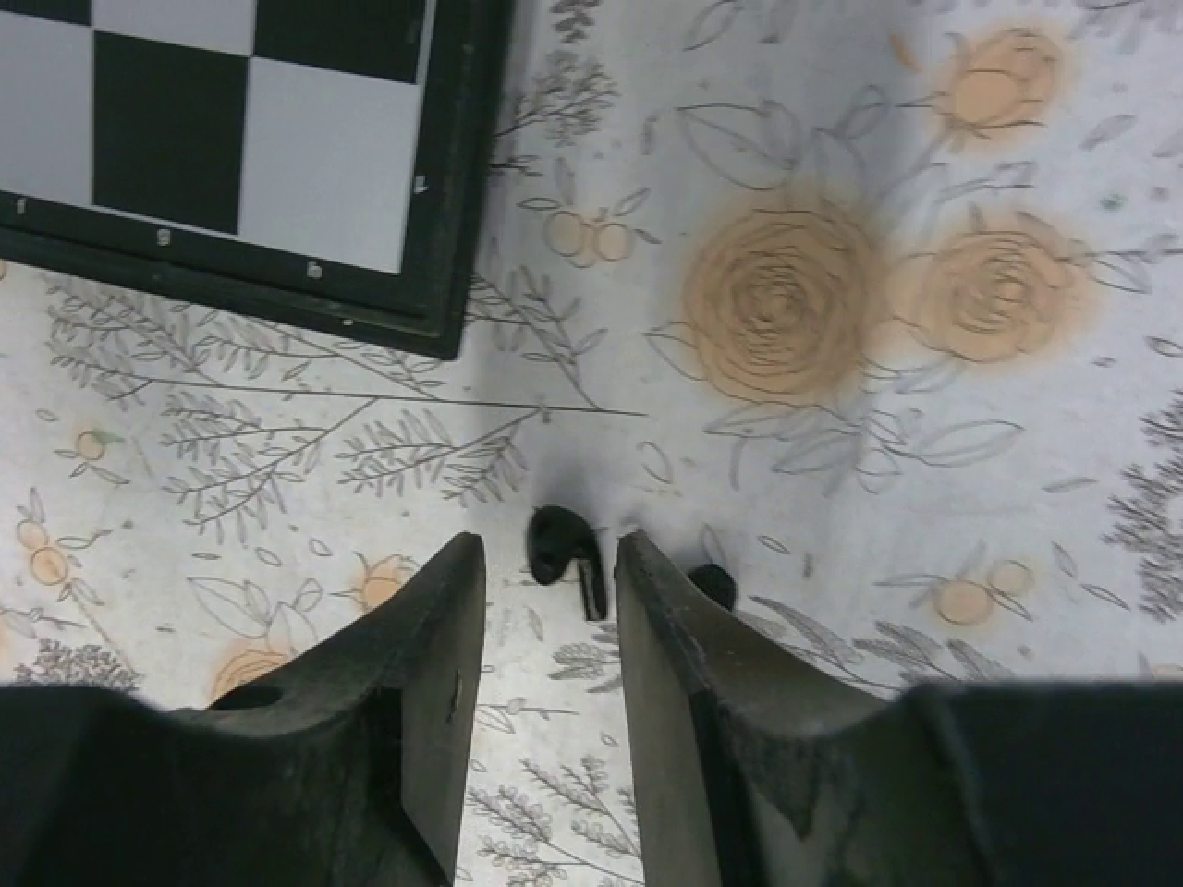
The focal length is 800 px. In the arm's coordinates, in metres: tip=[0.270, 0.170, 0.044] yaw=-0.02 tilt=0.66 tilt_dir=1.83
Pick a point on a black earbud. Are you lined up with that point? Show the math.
Black earbud: at (559, 544)
Where the gripper would land, going straight down: (586, 490)
Offset right in the picture: about -0.005 m
Offset up in the picture: about -0.010 m
Picture right, in the arm's axes = (cos(yaw), sin(yaw)) = (cos(-0.02), sin(-0.02)) = (1.000, -0.020)
Picture up, in the arm's axes = (-sin(yaw), cos(yaw)) = (0.020, 1.000)
Move = offset right * picture right + offset up * picture up = -0.005 * (1.000, -0.020) + (-0.010) * (0.020, 1.000) = (-0.005, -0.010) m
Goal = tip + move = (0.270, 0.170) + (-0.005, -0.010) = (0.265, 0.160) m
Length of the move = sqrt((-0.005)^2 + (-0.010)^2) = 0.011 m
Lined up (within 0.02 m)? 0.011 < 0.02, so yes
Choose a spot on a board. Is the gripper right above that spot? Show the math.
Board: at (215, 152)
Where the gripper would land, going straight down: (586, 490)
Offset right in the picture: about -0.074 m
Offset up in the picture: about 0.075 m
Picture right, in the arm's axes = (cos(yaw), sin(yaw)) = (cos(-0.02), sin(-0.02)) = (1.000, -0.020)
Picture up, in the arm's axes = (-sin(yaw), cos(yaw)) = (0.020, 1.000)
Move = offset right * picture right + offset up * picture up = -0.074 * (1.000, -0.020) + 0.075 * (0.020, 1.000) = (-0.072, 0.076) m
Goal = tip + move = (0.270, 0.170) + (-0.072, 0.076) = (0.198, 0.246) m
Length of the move = sqrt((-0.072)^2 + 0.076^2) = 0.105 m
Lined up (within 0.02 m)? 0.105 >= 0.02, so no
